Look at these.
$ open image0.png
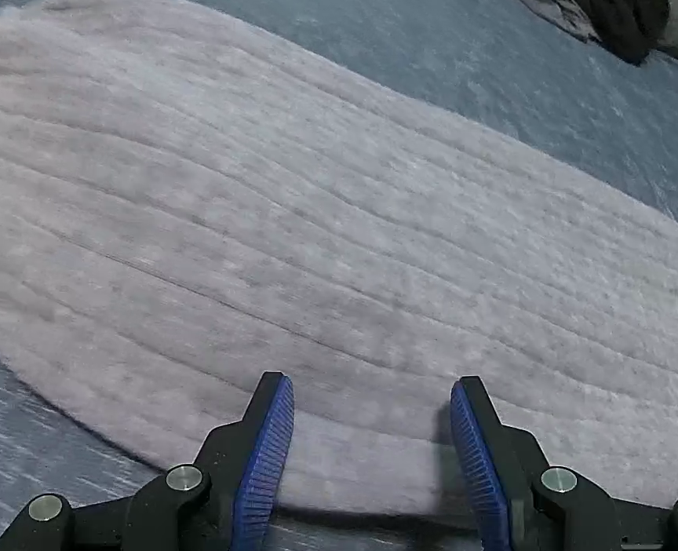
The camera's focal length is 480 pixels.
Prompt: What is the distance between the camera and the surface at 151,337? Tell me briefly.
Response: About 12.8 cm.

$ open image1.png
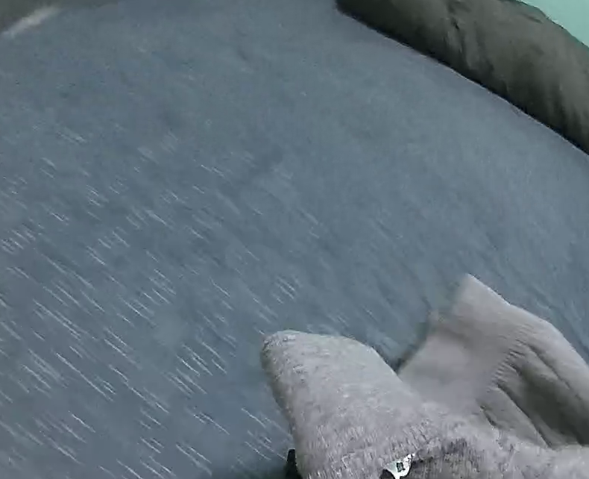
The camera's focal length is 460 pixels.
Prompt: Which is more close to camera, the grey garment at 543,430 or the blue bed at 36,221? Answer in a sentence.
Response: The grey garment is nearer.

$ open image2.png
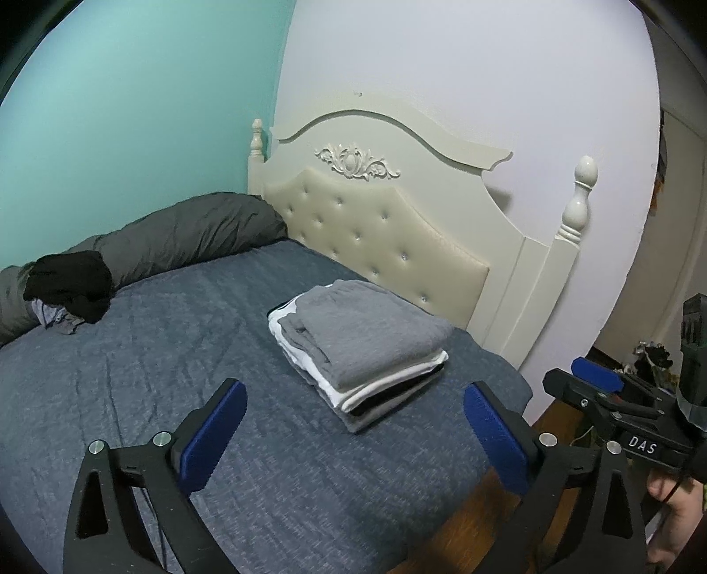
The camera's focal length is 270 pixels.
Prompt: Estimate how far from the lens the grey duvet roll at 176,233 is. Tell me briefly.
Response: Estimated at 84.6 cm.

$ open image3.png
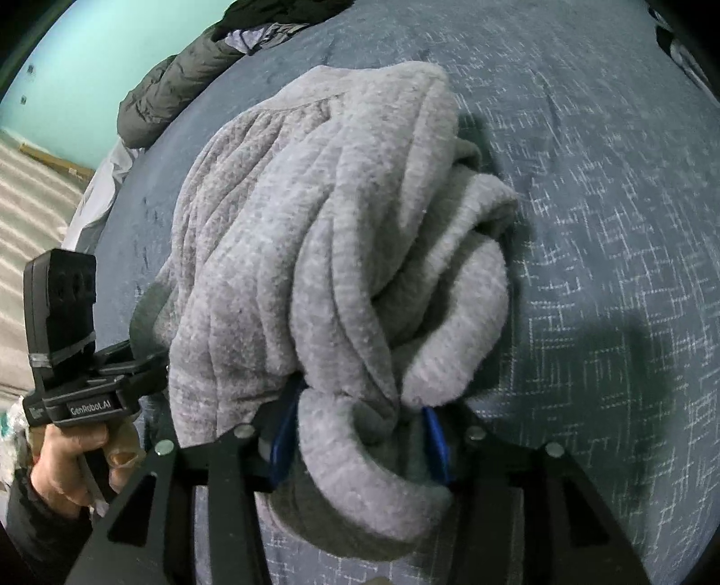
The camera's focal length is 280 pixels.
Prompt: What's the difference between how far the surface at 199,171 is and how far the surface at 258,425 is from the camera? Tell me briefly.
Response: Looks like 6.2 cm.

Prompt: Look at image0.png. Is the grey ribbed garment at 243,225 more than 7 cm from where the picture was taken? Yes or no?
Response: Yes.

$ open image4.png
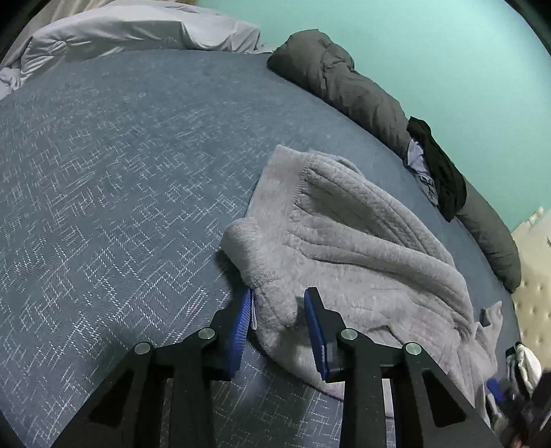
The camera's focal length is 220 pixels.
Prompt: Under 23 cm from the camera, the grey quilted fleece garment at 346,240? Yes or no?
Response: Yes.

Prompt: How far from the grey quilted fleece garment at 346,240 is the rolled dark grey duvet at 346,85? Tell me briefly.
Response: ~67.8 cm

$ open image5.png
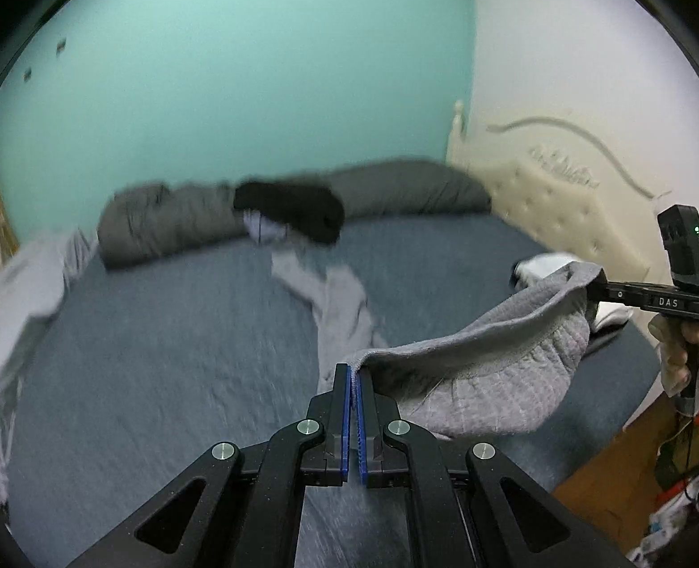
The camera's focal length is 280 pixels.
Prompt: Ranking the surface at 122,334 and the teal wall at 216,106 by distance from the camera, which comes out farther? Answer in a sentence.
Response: My answer is the teal wall at 216,106.

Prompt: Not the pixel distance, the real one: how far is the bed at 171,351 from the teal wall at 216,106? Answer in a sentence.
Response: They're about 102.5 cm apart.

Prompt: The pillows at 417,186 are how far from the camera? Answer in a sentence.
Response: I'd say 110.4 cm.

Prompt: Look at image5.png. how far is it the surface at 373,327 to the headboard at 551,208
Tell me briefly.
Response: Best guess: 93.4 cm.

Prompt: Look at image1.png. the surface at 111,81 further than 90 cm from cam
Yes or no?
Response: No.

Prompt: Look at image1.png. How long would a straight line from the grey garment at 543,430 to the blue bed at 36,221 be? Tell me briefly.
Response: About 30.1 cm, straight-line.

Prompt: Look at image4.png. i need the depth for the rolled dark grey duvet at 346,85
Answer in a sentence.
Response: I'd say 61.0 cm.

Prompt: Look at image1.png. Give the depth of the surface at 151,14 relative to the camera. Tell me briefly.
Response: Maybe 55.9 cm.

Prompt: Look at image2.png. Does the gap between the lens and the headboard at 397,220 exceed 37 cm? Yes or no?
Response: Yes.

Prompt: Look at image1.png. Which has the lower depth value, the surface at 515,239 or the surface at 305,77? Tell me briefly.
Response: Closer: the surface at 515,239

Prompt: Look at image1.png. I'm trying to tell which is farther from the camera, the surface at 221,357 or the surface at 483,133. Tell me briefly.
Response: The surface at 483,133, by depth.

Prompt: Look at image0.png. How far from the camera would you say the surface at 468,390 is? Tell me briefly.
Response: About 11.3 cm from the camera.

